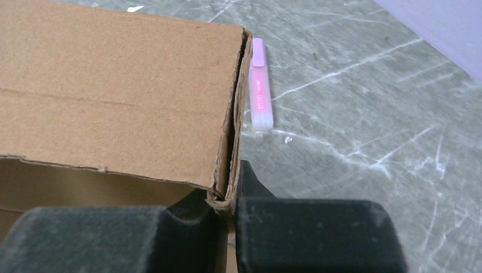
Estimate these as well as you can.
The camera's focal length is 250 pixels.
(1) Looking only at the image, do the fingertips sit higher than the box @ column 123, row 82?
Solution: no
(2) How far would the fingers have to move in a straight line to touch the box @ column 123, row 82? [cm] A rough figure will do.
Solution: 9 centimeters
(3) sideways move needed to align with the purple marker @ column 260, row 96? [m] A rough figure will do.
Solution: right 0.02 meters
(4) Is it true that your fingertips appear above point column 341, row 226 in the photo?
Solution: yes
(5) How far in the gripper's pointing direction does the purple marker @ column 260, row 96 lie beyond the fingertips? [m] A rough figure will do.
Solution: 0.13 meters
